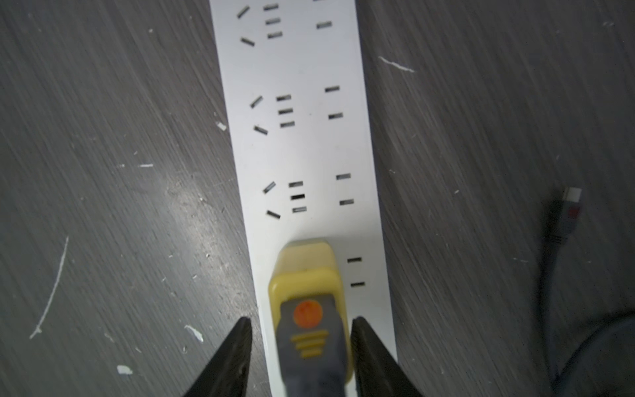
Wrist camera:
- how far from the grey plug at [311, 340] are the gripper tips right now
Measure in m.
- 0.034 m
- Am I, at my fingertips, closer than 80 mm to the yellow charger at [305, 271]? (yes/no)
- yes
